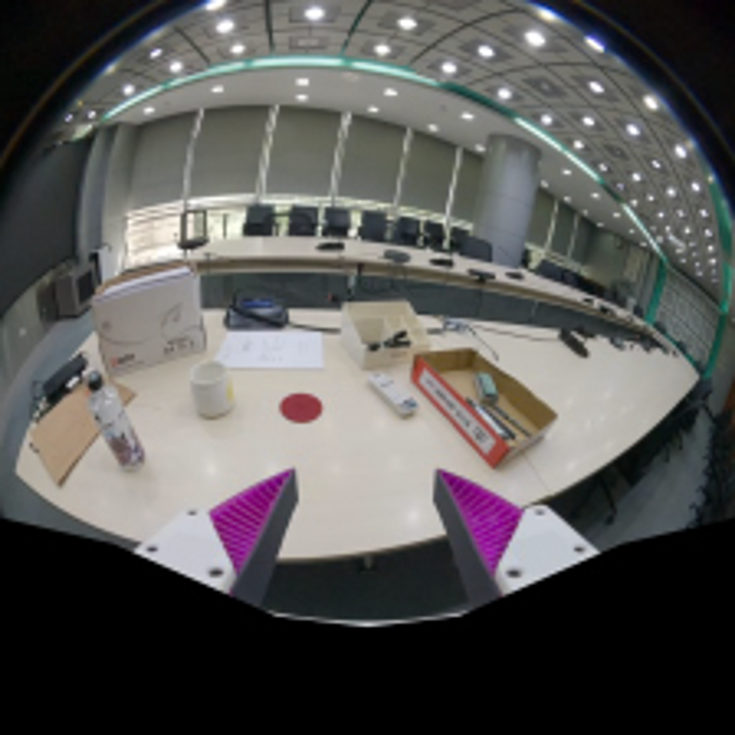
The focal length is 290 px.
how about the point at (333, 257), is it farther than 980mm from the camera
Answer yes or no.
yes
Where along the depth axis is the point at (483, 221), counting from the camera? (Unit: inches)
162.9in
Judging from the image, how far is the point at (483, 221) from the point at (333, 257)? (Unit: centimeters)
355.2cm
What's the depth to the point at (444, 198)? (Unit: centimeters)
543.5cm
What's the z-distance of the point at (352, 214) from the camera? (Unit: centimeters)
501.2cm
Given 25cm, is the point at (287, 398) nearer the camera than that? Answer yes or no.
no
